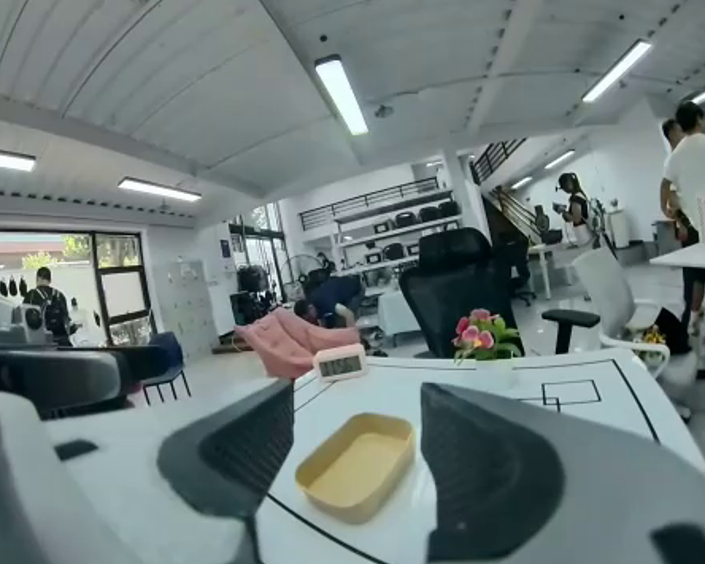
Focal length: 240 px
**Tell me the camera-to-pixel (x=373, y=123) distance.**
273 centimeters

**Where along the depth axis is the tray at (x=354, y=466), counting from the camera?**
30 centimeters

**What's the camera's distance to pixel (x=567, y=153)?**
344 centimeters

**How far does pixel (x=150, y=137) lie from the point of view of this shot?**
181 centimeters

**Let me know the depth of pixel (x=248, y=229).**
475 centimeters

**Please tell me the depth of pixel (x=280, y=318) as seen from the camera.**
189 centimeters

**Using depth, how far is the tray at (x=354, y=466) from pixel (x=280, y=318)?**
169 centimeters

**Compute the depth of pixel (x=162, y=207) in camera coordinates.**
350 centimeters

